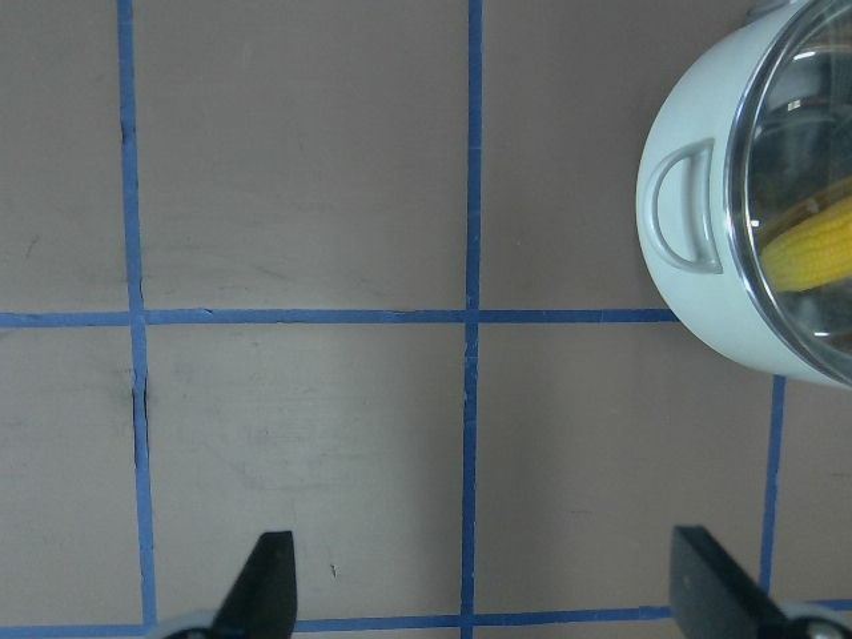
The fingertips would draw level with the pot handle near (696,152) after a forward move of 18.2 cm.
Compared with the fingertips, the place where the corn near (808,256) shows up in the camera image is higher.
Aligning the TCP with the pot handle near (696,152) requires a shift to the right.
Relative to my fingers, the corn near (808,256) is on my right.
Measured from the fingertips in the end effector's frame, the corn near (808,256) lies 22.0 cm right, 7.4 cm up and 22.4 cm forward.
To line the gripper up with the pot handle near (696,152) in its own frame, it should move 13.0 cm right and 13.0 cm up.
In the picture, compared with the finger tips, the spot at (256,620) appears lower.
